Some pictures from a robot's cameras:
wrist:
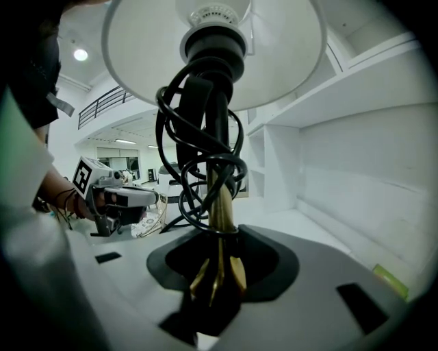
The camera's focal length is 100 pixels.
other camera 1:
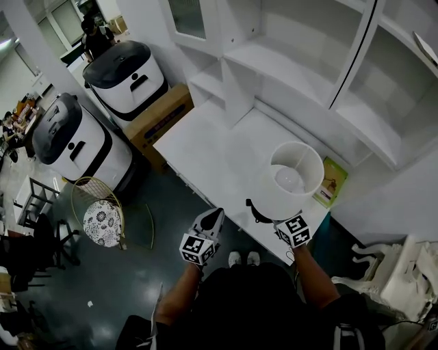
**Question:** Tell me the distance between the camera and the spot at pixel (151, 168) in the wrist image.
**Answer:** 4797 mm.

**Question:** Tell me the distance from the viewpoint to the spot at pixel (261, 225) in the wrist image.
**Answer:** 458 mm.

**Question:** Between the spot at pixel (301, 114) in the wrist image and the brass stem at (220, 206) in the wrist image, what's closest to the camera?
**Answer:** The brass stem at (220, 206) in the wrist image.

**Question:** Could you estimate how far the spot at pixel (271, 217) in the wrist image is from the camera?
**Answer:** 505 mm.

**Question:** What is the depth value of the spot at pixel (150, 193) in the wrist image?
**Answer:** 164 mm.

